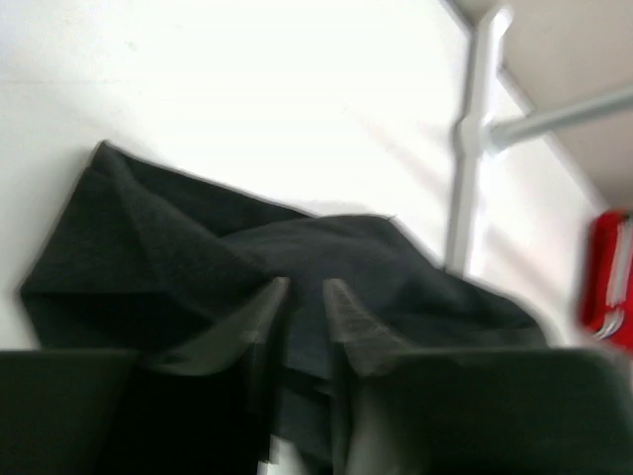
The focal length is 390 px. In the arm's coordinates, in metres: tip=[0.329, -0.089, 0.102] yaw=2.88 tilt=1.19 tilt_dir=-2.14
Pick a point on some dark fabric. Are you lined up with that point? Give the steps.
Dark fabric: at (154, 252)
Going straight down, the gripper lands at: (208, 298)
Error right in the image ≈ -0.040 m
Error up in the image ≈ 0.018 m
Image right, in the arm's axes = (cos(yaw), sin(yaw)) = (cos(2.88), sin(2.88)) = (-0.966, 0.259)
Image up, in the arm's axes = (-sin(yaw), cos(yaw)) = (-0.259, -0.966)
Move = error right · image right + error up · image up = -0.040 · (-0.966, 0.259) + 0.018 · (-0.259, -0.966) = (0.034, -0.028) m
Goal = tip + move = (0.329, -0.089) + (0.034, -0.028) = (0.363, -0.117) m
Length of the move = √(0.034² + (-0.028)²) = 0.044 m
Lined up (within 0.02 m)? 0.044 ≥ 0.02, so no
